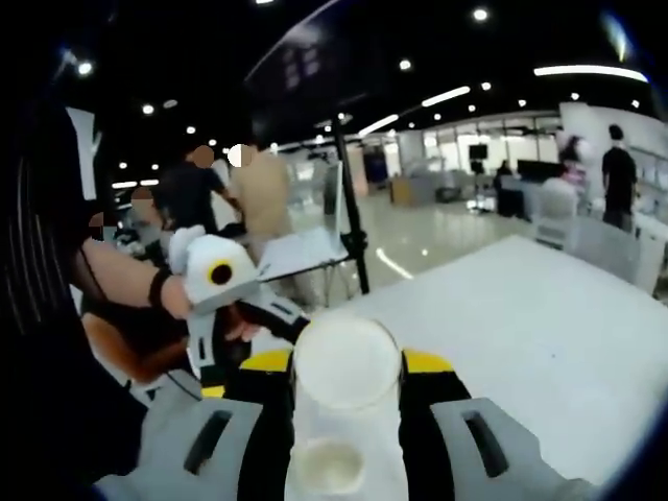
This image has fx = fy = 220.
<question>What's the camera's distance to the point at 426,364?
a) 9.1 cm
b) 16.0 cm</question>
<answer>a) 9.1 cm</answer>
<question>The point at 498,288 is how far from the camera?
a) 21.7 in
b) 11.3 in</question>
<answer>a) 21.7 in</answer>
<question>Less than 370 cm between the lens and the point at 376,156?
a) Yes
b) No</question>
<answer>b) No</answer>
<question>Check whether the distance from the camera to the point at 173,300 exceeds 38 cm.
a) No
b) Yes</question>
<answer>a) No</answer>
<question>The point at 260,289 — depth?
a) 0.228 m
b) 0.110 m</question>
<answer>a) 0.228 m</answer>
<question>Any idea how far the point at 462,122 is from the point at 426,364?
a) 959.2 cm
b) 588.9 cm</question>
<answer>b) 588.9 cm</answer>
